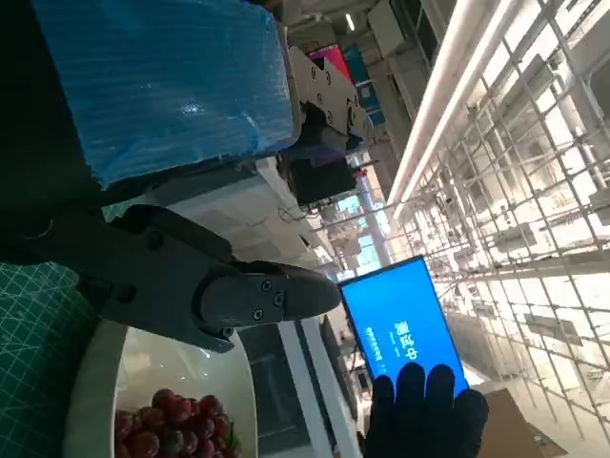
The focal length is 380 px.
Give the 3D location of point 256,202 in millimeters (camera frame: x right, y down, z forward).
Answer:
(-266, -163, 2127)

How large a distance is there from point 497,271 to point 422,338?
405.7cm

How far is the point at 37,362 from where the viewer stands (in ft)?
0.76

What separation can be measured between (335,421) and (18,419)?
4.045 ft

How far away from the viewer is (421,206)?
18.319 feet

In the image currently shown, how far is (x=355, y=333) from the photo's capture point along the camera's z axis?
1457mm

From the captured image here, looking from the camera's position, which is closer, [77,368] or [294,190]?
[77,368]

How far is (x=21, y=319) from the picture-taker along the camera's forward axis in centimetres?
23.1

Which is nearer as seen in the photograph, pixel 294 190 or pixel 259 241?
pixel 294 190

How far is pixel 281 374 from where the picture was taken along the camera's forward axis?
5.119ft

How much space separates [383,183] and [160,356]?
5.37 metres

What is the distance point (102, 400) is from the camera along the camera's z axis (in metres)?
0.21

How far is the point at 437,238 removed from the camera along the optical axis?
557.9 cm

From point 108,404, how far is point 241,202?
1.88 meters

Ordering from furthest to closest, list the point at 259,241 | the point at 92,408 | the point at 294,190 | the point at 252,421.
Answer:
the point at 259,241 > the point at 294,190 > the point at 252,421 > the point at 92,408

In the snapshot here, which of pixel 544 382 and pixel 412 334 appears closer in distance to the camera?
pixel 412 334

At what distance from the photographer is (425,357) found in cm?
140.3

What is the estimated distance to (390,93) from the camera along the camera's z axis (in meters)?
5.20

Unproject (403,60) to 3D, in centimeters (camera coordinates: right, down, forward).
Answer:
(132.1, -225.7, 491.2)

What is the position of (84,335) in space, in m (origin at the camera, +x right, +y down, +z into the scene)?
(-0.165, 0.078, 0.279)

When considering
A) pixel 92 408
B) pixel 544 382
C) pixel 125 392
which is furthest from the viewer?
pixel 544 382

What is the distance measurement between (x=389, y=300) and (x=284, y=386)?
1.842 feet

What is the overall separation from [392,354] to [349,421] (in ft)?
0.94
